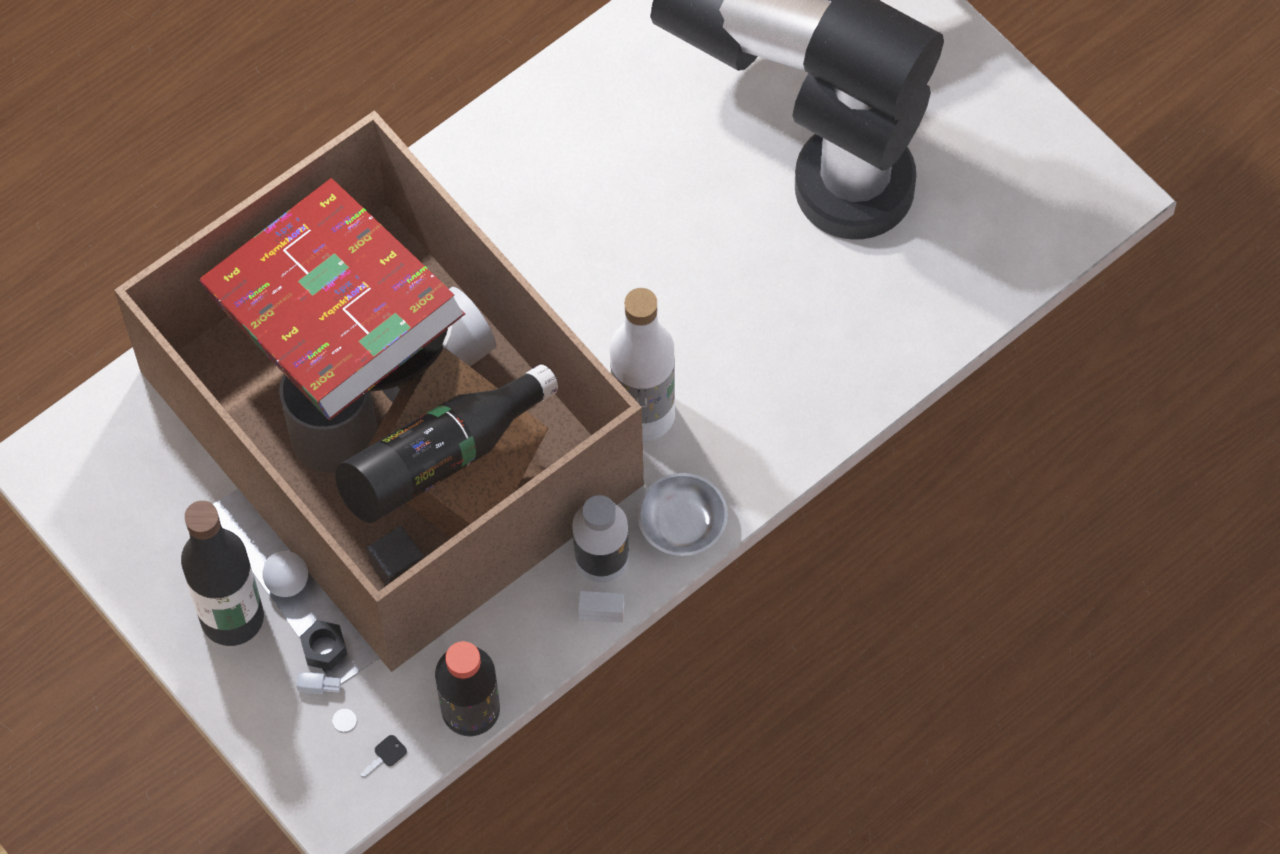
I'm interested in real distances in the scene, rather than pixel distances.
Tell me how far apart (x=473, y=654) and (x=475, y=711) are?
7.3 centimetres

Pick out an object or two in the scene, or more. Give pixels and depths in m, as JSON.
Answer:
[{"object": "key", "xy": [386, 753], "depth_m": 3.275}, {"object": "bottle", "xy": [467, 689], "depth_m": 3.196}]

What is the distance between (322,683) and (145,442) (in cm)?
31.1

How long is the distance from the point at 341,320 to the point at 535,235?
0.34m

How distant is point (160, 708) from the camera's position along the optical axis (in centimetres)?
414.1

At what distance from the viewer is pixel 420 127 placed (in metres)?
4.47

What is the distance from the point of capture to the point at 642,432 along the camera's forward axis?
3391 mm

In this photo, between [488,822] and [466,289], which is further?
[488,822]

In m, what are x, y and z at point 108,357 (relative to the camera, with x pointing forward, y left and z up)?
(4.335, 0.643, 0.084)

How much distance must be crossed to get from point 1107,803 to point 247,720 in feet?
3.93

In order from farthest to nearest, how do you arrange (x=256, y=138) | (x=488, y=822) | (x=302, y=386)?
(x=256, y=138)
(x=488, y=822)
(x=302, y=386)

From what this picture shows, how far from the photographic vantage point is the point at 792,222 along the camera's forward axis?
3508mm

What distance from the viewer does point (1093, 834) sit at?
4.06 meters

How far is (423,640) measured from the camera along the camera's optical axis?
10.848ft

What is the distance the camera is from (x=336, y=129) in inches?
175.86

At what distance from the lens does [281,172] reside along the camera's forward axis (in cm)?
444.2

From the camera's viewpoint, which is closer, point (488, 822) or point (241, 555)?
point (241, 555)

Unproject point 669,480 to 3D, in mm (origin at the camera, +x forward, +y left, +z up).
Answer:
(3371, -28, -50)
